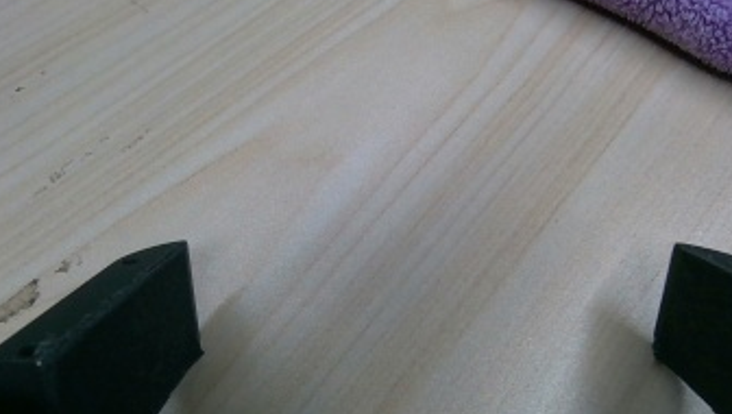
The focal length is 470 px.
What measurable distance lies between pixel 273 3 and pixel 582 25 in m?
0.09

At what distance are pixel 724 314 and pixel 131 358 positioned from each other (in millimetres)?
88

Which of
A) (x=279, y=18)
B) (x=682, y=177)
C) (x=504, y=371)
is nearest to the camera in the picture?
(x=504, y=371)

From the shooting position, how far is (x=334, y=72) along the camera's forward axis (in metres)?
0.13

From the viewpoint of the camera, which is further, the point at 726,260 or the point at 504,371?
the point at 504,371

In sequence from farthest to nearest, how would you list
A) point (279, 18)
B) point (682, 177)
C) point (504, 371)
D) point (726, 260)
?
point (279, 18) > point (682, 177) > point (504, 371) > point (726, 260)

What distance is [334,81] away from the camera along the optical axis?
0.432ft

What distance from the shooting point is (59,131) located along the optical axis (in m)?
0.13

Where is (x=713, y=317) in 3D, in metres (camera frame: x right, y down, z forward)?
(0.055, 0.017, 0.071)

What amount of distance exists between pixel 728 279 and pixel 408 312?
0.186ft

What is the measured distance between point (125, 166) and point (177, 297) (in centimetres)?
5.6

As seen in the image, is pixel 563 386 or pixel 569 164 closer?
pixel 563 386

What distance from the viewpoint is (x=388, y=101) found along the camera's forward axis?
12.8cm

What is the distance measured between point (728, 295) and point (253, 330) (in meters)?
0.09

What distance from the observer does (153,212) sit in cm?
11.3

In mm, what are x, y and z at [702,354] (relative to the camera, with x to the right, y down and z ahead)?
(55, 24, 74)

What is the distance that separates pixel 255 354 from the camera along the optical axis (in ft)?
0.32

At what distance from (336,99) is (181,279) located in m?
0.07

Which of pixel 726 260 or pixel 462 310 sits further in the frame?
pixel 462 310

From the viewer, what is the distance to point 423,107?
12.6 centimetres

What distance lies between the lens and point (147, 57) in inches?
5.44

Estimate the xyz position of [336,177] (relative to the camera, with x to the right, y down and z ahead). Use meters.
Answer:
(-0.007, -0.007, 0.117)

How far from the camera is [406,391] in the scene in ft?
0.30
